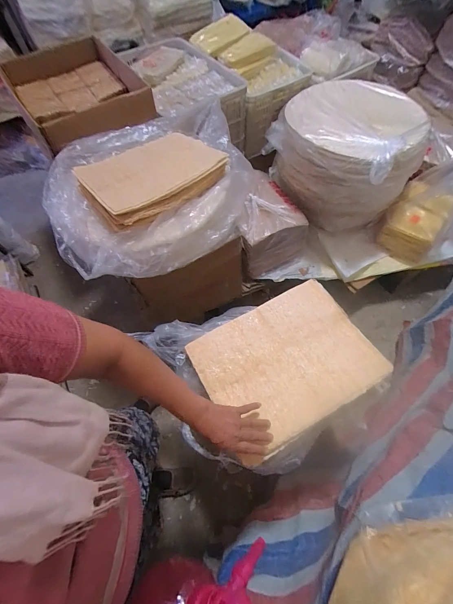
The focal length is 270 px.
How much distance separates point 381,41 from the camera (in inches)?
59.74

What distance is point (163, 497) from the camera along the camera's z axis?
110.9cm

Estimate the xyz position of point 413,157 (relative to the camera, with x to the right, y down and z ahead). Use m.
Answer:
(0.690, -0.534, 1.011)

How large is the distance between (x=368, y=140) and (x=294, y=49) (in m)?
1.386

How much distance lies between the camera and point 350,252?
1298 mm

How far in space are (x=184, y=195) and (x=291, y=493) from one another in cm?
101.6

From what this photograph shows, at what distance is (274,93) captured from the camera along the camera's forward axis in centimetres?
134.5

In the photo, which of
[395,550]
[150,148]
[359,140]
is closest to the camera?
[395,550]

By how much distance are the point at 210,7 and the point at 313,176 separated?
6.043 feet

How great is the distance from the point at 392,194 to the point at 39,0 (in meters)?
1.967

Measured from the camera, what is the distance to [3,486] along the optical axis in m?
0.154

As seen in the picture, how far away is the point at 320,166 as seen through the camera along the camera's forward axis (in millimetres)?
1065

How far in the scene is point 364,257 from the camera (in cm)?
128.2

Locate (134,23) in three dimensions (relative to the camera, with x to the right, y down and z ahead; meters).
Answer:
(-0.591, -1.786, 1.757)

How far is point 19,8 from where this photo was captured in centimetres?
135.2

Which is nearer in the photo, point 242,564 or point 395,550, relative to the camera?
point 242,564

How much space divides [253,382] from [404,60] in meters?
1.871

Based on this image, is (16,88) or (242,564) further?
(16,88)

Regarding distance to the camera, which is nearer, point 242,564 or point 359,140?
point 242,564

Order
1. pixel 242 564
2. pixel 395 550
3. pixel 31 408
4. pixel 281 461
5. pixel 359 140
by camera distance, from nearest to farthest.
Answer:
pixel 31 408 → pixel 242 564 → pixel 395 550 → pixel 281 461 → pixel 359 140

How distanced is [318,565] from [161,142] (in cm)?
125.8

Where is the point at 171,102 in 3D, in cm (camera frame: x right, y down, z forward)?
(-24.5, -88.5, 121.5)

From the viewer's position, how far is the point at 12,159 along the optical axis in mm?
1891
